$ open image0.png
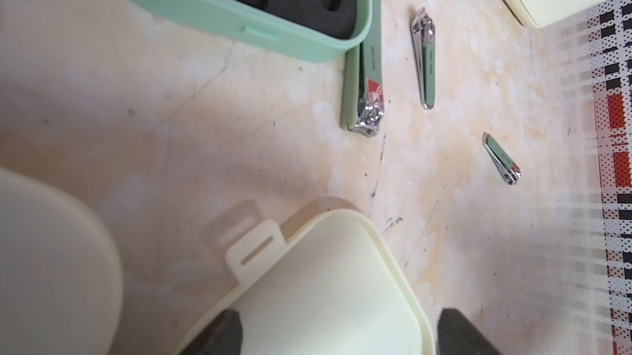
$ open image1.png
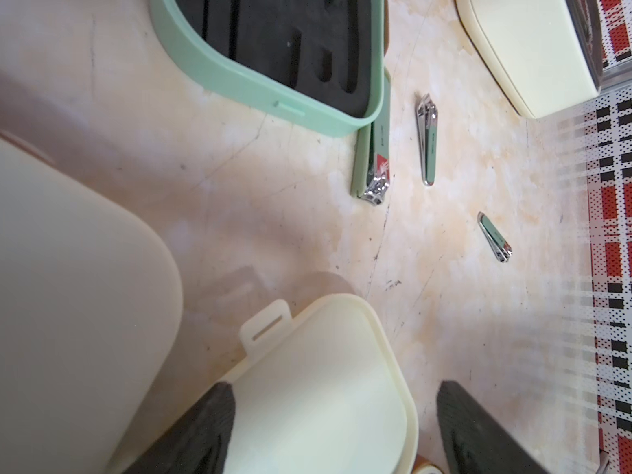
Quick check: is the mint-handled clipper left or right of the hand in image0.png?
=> right
